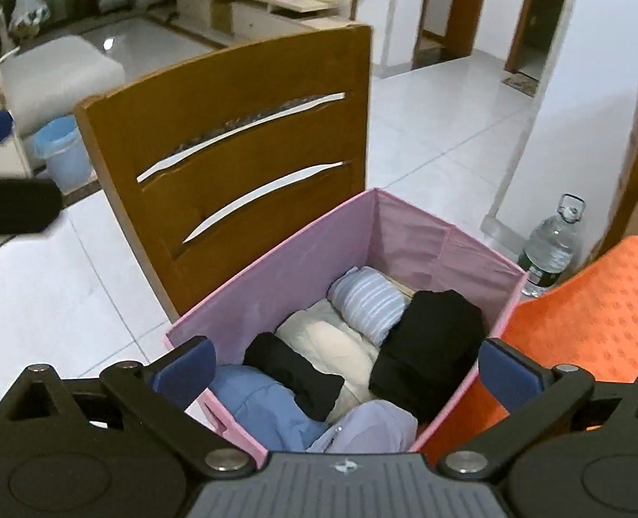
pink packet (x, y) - Can't see any pink packet.
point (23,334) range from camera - 45.6 inches.
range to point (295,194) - 24.5 inches.
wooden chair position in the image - (248,138)
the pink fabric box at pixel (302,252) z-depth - 23.8 inches.
